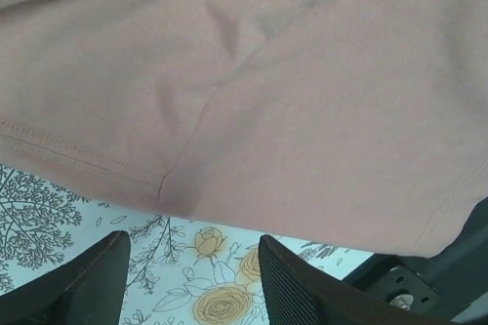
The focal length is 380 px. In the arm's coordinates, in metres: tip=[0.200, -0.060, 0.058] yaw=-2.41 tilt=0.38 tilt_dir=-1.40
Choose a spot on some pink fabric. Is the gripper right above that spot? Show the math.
Pink fabric: at (324, 99)
Spot straight below the gripper: (172, 181)
Gap right in the image ≈ 0.073 m
Gap up in the image ≈ 0.038 m
Image right, in the arm's axes = (cos(yaw), sin(yaw)) = (cos(-2.41), sin(-2.41)) = (-0.744, -0.668)
Image up, in the arm's axes = (-sin(yaw), cos(yaw)) = (0.668, -0.744)
Move = gap right * image right + gap up * image up = 0.073 * (-0.744, -0.668) + 0.038 * (0.668, -0.744) = (-0.029, -0.077) m
New position = tip + move = (0.200, -0.060) + (-0.029, -0.077) = (0.171, -0.137) m
Distance to move = sqrt((-0.029)^2 + (-0.077)^2) = 0.082 m
Lined up (within 0.02 m)? 0.082 >= 0.02, so no
